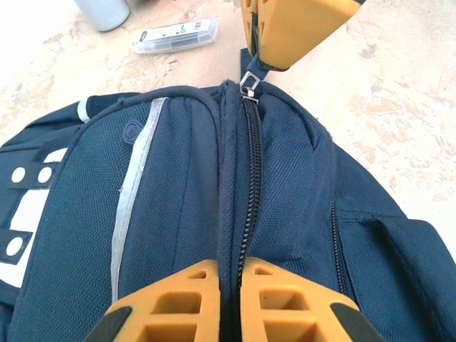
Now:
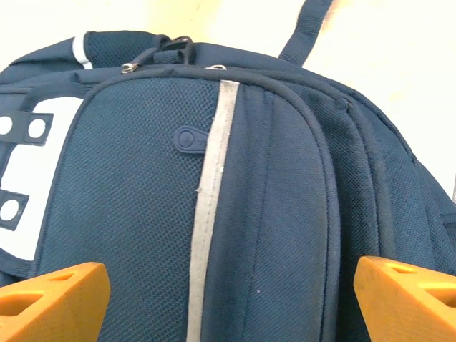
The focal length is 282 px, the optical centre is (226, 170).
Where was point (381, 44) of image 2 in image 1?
[420, 150]
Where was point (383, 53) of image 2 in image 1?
[422, 159]
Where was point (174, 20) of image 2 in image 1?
hidden
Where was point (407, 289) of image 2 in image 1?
on the gripper
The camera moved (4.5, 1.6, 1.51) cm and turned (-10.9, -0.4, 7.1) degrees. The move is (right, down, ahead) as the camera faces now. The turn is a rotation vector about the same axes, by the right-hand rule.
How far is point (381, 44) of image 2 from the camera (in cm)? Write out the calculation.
Same point in image 1: (420, 150)
Lens distortion: small
Without the rotation = (420, 150) rotated by (10.9, 0.4, -7.1) degrees = (423, 69)
Shift in x = 423 - 381 = 42 px
Pixels from centre = 423 - 226 = 197 px
Depth = (focal length × move right - pixels from centre × move ahead) / shift = (282 × 4.5 - 197 × 1.51) / 42 = (1269 - 297.47) / 42 = 971.53 / 42 = 23.1 cm
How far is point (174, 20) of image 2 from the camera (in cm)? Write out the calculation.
Same point in image 1: hidden, so can't triangulate
Depth by eye ≈ 30.2 cm
